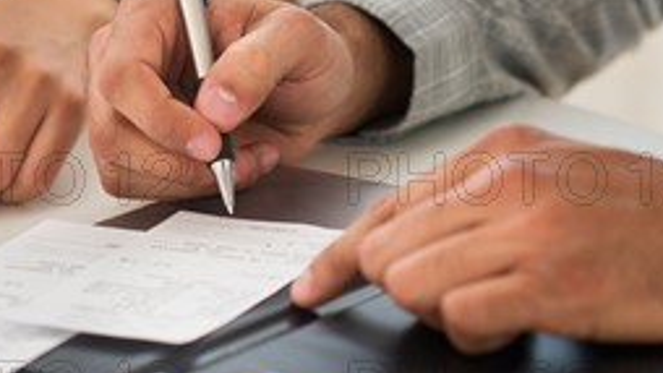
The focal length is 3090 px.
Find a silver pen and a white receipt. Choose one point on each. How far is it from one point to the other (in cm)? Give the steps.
Silver pen: at (194, 14), depth ≈ 108.4 cm
White receipt: at (178, 280), depth ≈ 97.6 cm
Gap across the image ≈ 8.5 cm
Depth gap = 108.4 − 97.6 = 10.8 cm
Straight-line distance = √(gap across the image² + depth gap²) = √(8.5² + 10.8²) = 13.7 cm
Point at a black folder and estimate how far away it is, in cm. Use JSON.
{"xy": [382, 361], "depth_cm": 89.9}
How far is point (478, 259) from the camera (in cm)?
91.3
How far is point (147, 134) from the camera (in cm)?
106.9
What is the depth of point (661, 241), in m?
0.916
